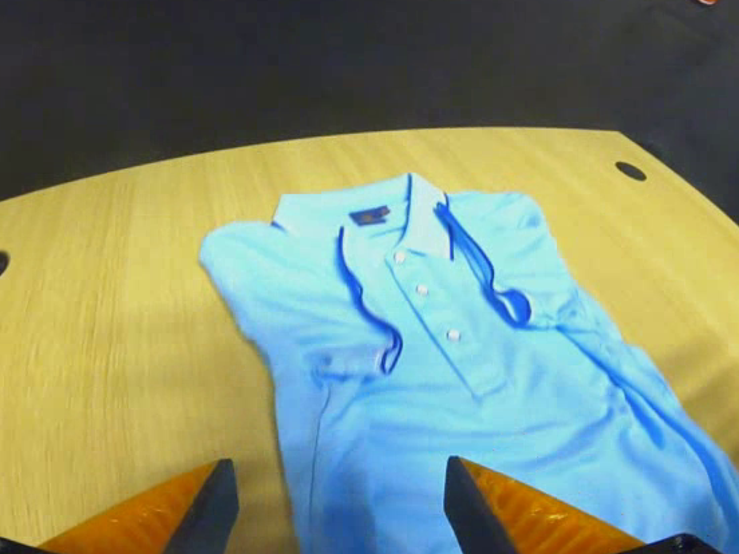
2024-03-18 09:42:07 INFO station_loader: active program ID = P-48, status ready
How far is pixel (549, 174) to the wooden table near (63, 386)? 566mm
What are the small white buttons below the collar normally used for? They are used to fasten the neck opening of the garment.
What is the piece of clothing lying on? A wooden table
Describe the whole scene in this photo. A light blue short-sleeved polo shirt is laid out on a light wooden table with its sleeves folded in over the front. Two gripper fingers with orange parts reach in from the bottom edge. The area beyond the table is dark.
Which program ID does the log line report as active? The active program ID is P-48.
